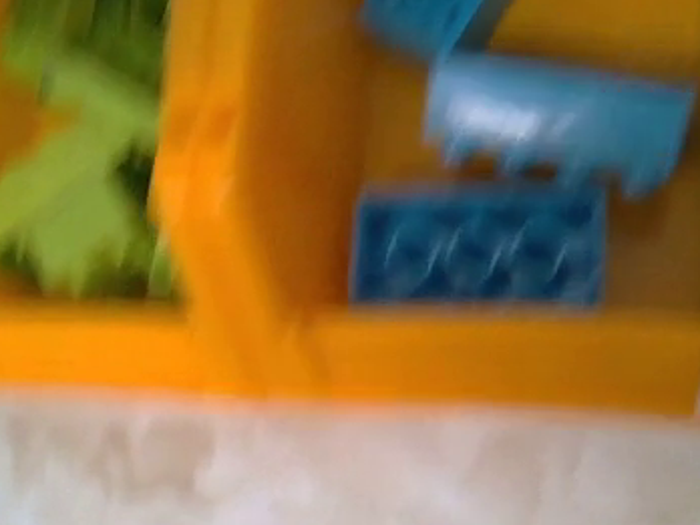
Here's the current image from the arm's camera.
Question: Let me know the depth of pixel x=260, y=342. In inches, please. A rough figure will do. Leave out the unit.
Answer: 7

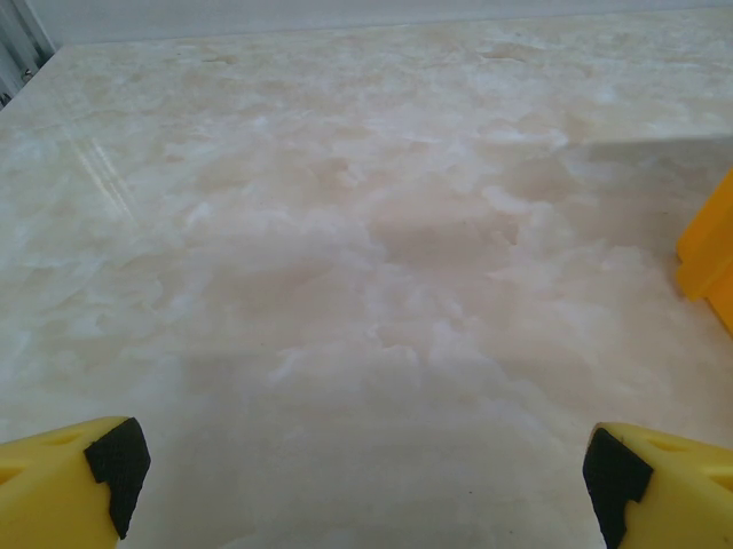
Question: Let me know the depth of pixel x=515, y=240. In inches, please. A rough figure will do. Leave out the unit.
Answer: 8

